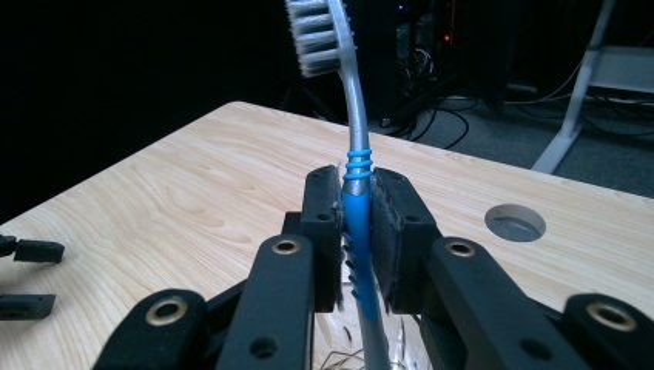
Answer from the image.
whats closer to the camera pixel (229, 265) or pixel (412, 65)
pixel (229, 265)
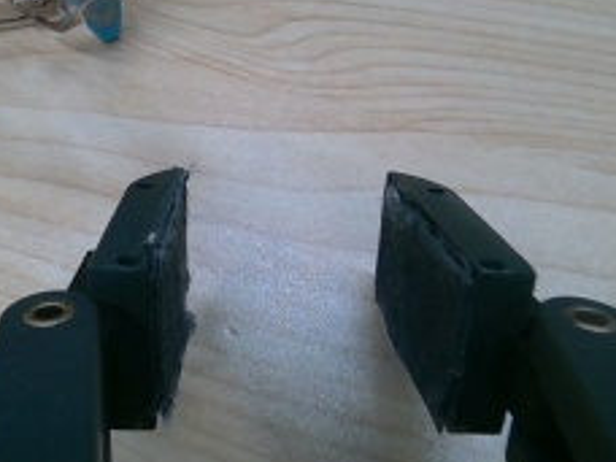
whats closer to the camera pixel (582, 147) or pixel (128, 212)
pixel (128, 212)
